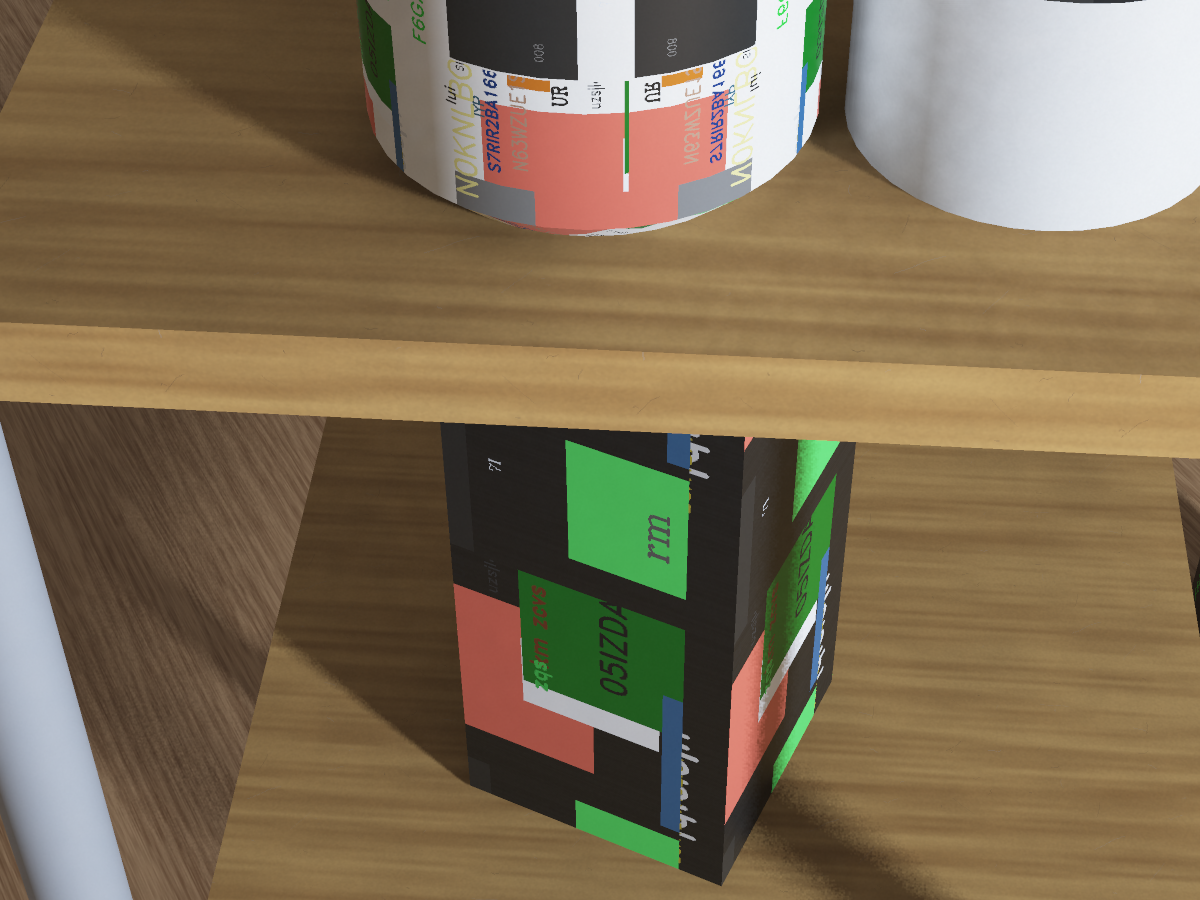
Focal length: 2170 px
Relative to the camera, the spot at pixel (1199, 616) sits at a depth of 35.8 inches.
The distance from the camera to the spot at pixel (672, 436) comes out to 16.9 inches.
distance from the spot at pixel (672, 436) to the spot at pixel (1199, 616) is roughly 21.3 inches
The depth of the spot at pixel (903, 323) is 12.3 inches.
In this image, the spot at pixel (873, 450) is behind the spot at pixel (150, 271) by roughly 12.2 inches.
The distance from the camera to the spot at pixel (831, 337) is 12.2 inches.
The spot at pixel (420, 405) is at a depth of 12.6 inches.
